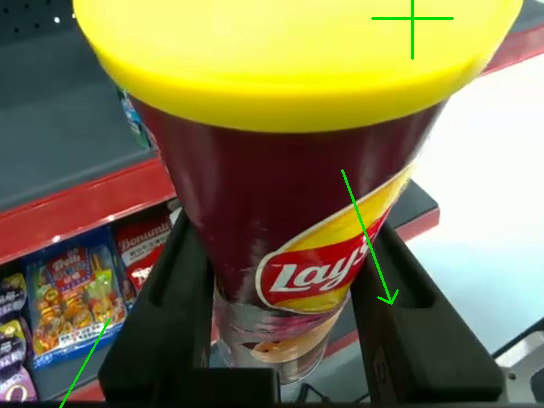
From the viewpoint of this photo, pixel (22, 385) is 558 millimeters away.
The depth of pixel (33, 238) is 289 millimeters.
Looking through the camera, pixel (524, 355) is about 428 millimeters away.
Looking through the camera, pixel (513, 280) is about 1333 millimeters away.
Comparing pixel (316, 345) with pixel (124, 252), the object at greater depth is pixel (124, 252).
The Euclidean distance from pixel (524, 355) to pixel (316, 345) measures 432 millimeters.
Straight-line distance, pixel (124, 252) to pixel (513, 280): 1305 millimeters.
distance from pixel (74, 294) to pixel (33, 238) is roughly 400 millimeters
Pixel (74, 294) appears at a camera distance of 632 millimeters.
